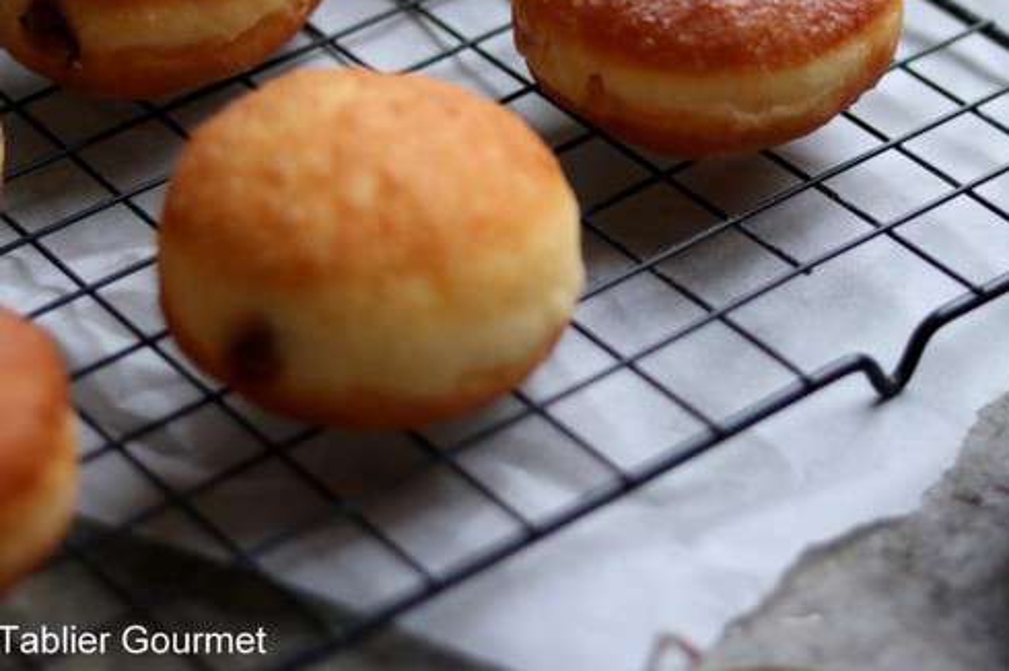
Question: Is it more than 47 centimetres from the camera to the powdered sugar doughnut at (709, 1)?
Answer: yes

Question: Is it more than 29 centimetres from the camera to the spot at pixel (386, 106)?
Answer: yes

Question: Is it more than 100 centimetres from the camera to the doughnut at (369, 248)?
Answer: no

